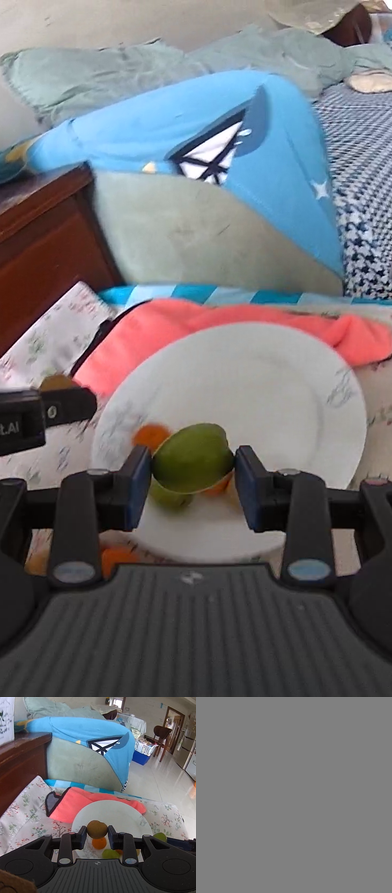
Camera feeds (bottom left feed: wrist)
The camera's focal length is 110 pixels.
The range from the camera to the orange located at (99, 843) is 21.3 cm.
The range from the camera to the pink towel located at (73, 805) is 28.8 cm.
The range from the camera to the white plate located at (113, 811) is 30.4 cm.
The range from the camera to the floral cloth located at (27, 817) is 25.3 cm.
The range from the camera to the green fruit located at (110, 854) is 19.6 cm.
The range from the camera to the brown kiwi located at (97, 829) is 14.0 cm.
